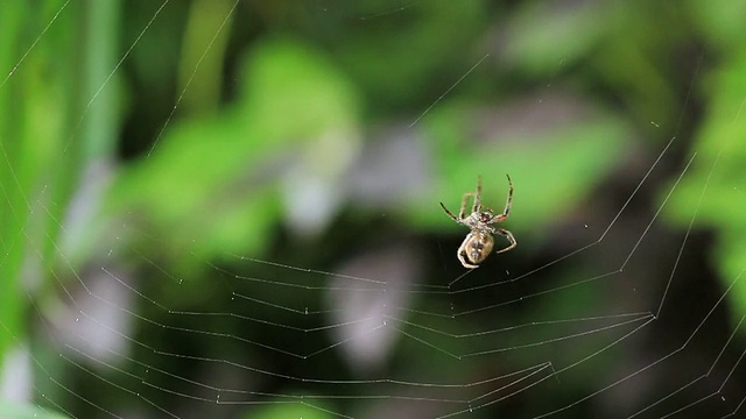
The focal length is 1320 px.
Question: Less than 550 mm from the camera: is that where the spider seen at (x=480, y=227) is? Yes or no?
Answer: Yes.

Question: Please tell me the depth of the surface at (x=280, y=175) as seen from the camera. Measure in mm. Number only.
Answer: 232

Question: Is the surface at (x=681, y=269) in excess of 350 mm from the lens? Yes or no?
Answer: No.

